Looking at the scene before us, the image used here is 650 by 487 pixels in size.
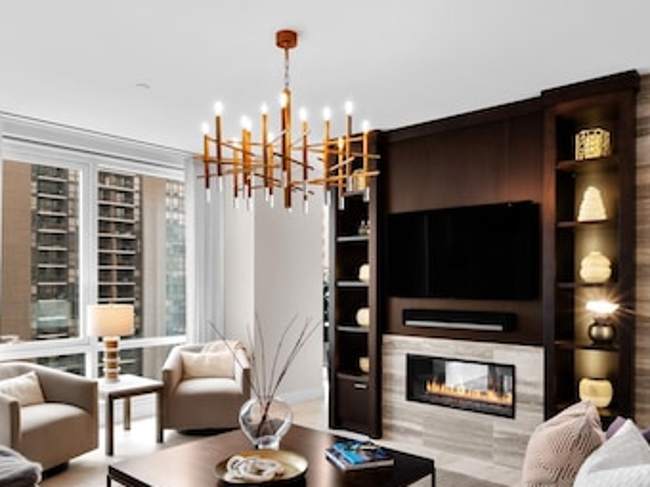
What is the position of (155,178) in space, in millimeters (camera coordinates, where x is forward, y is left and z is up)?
(5656, 1706, 631)

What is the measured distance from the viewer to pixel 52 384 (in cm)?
394

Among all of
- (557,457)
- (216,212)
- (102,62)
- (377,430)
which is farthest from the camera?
(216,212)

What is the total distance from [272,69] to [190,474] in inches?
91.9

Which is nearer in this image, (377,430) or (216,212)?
(377,430)

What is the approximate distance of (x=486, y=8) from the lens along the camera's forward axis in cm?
277

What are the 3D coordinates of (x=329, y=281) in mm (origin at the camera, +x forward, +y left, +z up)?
(5169, -35, -370)

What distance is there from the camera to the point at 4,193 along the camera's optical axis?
15.0 feet

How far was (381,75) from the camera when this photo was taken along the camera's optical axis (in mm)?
3608

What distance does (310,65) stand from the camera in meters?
3.41

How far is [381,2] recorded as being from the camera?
270 centimetres

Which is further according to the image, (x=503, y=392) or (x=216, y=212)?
(x=216, y=212)

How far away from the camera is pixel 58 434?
356cm

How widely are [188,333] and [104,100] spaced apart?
2.50m

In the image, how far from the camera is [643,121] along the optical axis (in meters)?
3.66

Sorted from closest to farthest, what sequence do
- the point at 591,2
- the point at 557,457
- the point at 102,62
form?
the point at 557,457
the point at 591,2
the point at 102,62

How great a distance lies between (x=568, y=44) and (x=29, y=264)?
429 cm

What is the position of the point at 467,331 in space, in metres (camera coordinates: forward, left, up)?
(4.36, -1.10, -0.70)

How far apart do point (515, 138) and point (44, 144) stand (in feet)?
12.5

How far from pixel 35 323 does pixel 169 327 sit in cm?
131

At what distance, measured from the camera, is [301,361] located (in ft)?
20.3

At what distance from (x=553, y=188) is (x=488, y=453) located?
1969mm

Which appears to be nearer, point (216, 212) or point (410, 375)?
point (410, 375)
